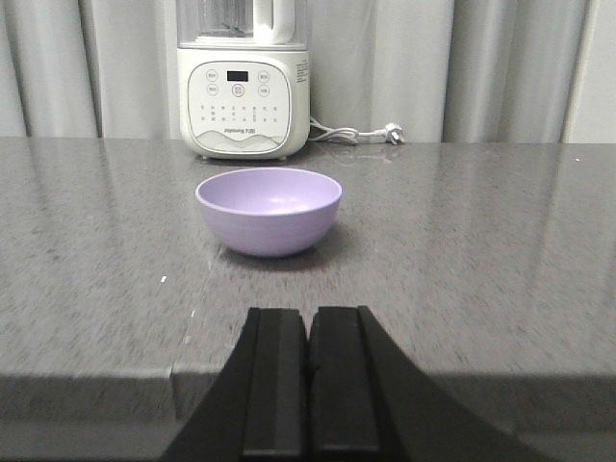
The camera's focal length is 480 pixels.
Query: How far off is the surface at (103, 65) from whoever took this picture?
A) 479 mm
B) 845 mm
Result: B) 845 mm
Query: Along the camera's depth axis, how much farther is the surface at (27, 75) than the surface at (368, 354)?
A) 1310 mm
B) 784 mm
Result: B) 784 mm
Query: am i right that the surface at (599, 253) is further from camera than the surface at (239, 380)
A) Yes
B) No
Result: A) Yes
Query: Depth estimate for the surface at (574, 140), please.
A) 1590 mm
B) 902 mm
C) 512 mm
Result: B) 902 mm
